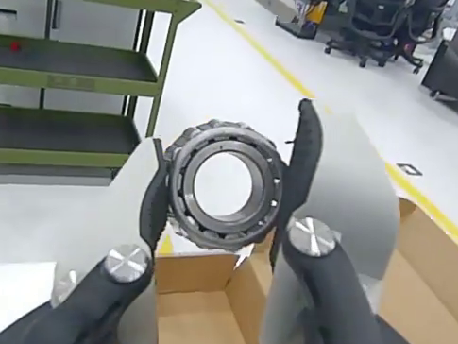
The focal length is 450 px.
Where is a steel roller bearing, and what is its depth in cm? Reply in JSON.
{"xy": [245, 226], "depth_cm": 11.9}
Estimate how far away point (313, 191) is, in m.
0.10
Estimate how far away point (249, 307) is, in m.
0.57
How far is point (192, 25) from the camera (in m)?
3.57
